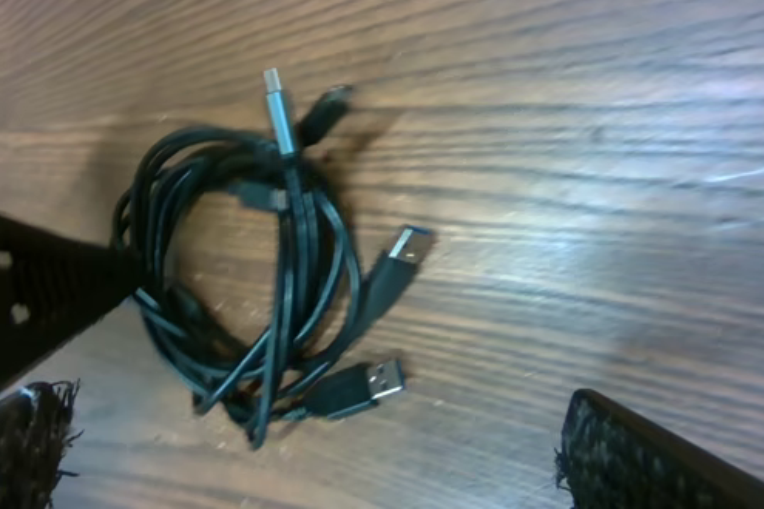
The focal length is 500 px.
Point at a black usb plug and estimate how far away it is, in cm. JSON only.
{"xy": [349, 392], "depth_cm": 19.5}
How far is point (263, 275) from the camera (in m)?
0.227
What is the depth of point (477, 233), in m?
0.177
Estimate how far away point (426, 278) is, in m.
0.187
